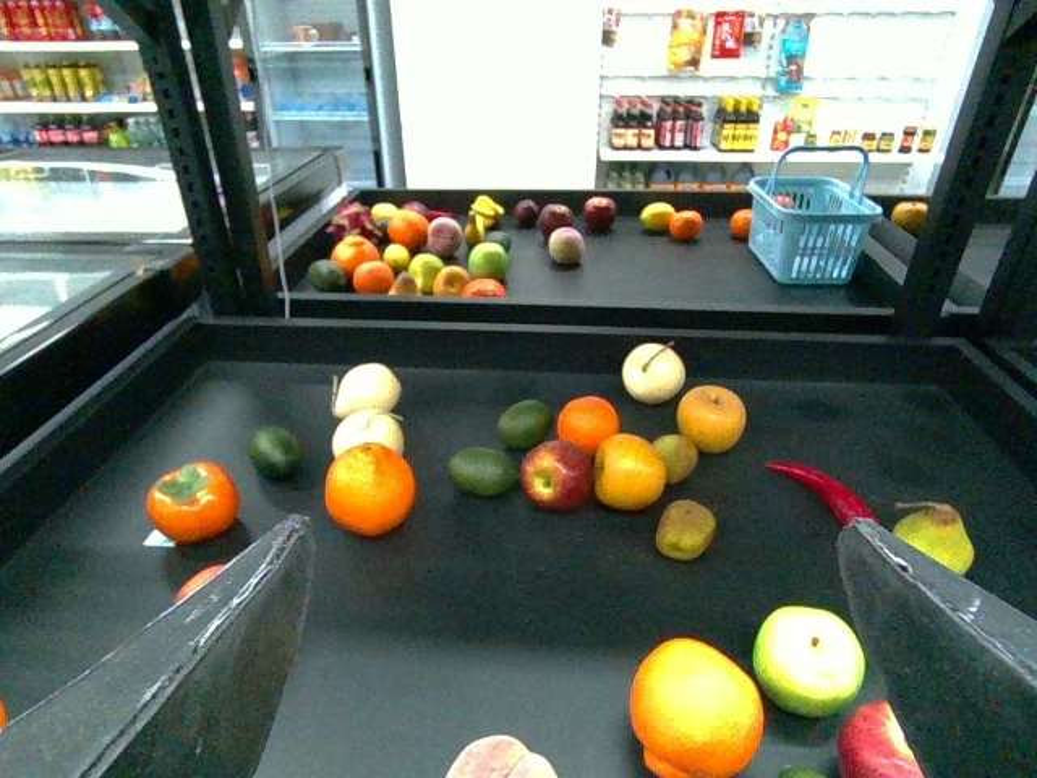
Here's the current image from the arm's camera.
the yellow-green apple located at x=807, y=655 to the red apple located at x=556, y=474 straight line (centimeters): 30
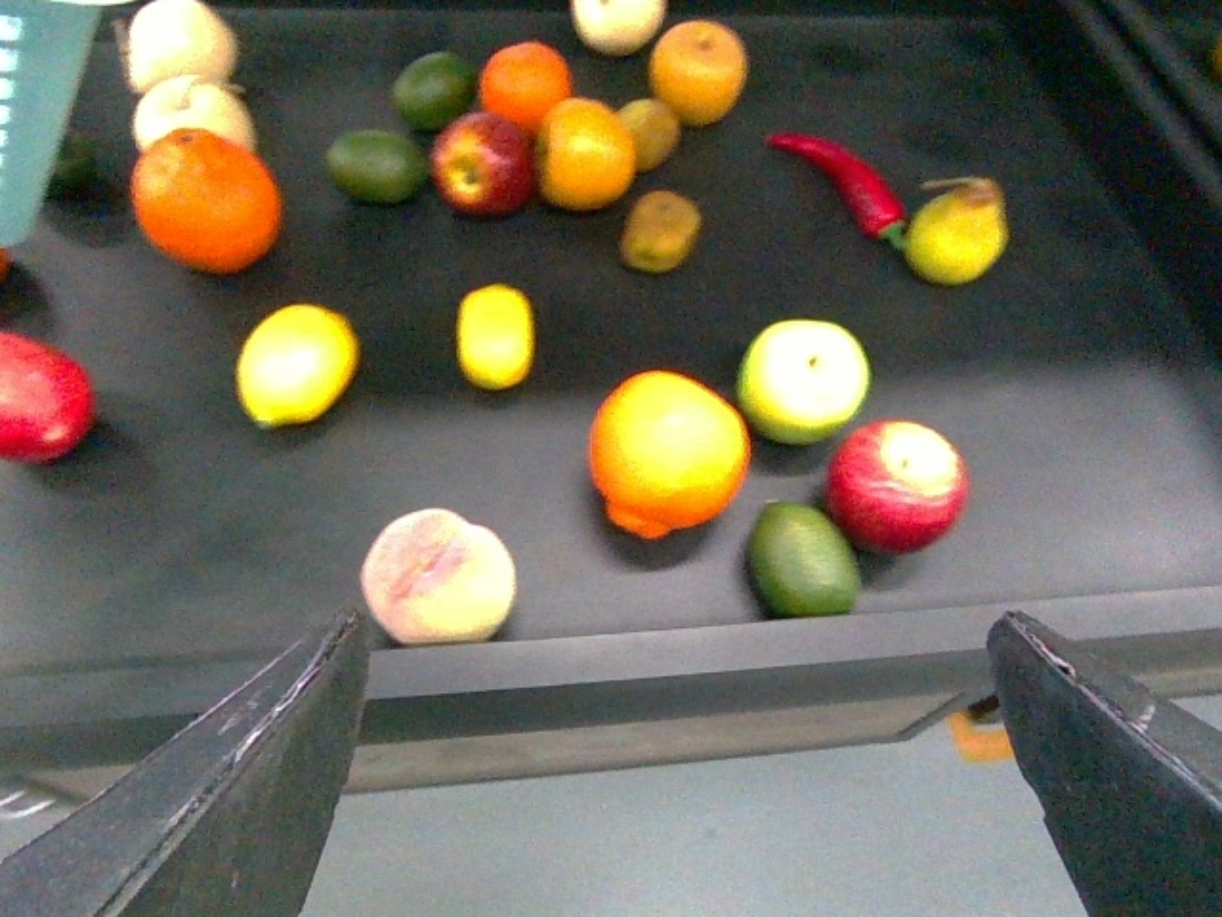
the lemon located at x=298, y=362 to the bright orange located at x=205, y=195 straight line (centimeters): 15
